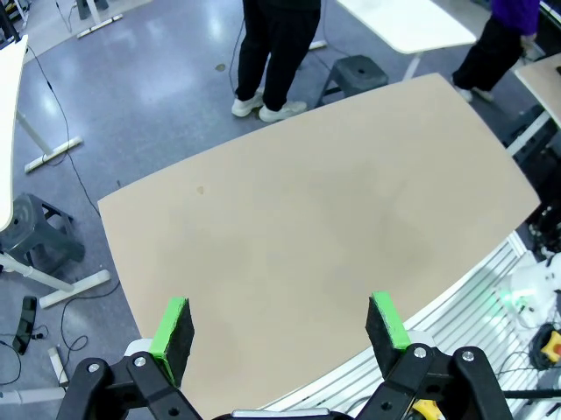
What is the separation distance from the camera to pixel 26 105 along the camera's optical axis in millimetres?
1992

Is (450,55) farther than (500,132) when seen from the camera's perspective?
Yes

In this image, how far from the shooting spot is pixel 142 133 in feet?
6.204

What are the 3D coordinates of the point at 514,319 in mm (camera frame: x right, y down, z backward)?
(739, 327, -774)

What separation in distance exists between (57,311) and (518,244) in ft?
7.139

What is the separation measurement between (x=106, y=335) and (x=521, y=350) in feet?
5.917

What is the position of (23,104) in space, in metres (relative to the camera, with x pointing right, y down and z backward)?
(-2.245, -0.981, -2.002)

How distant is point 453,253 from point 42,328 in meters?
1.962

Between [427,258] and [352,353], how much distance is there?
29.0cm

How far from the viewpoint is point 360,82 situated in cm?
156.2

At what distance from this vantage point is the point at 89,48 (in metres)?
2.273

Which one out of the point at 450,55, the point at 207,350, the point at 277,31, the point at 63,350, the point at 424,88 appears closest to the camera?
the point at 207,350

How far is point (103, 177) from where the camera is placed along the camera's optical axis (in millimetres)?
1748

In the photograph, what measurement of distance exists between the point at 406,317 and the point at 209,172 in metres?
0.578

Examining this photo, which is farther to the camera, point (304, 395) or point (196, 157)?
point (196, 157)

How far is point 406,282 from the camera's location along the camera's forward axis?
0.684 meters

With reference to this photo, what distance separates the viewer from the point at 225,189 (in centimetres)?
75.3

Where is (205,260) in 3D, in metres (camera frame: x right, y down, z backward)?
(-0.163, 0.096, -0.680)

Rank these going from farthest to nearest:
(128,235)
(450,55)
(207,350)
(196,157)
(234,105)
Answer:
(450,55) > (234,105) > (196,157) > (128,235) > (207,350)

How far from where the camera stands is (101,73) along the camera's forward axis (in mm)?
2132

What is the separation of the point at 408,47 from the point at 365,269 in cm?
91.9

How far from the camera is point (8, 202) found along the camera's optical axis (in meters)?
0.708

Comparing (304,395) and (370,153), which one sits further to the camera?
(370,153)
